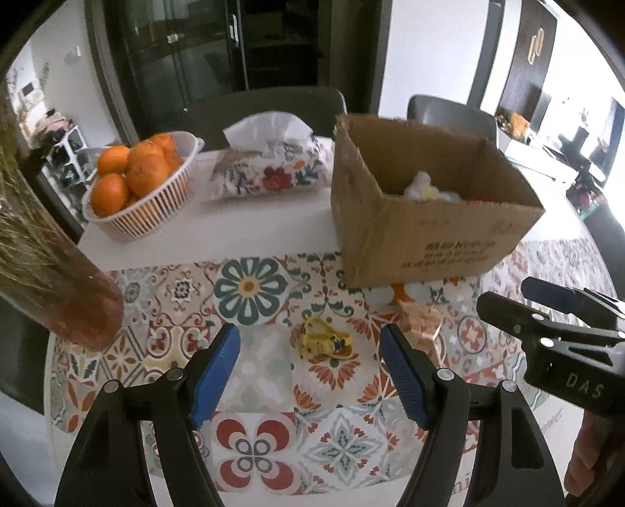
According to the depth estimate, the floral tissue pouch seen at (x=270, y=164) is 34.0 cm from the camera.
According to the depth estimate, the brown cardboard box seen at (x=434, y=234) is 20.1 cm from the camera.
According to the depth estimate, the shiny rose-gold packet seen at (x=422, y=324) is 23.0 cm from the camera.
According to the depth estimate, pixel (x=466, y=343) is 24.8 cm from the camera.
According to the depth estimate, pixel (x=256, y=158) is 34.0 cm from the camera.
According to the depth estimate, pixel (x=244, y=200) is 37.4 cm from the camera.
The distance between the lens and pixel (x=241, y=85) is 101.9 cm.
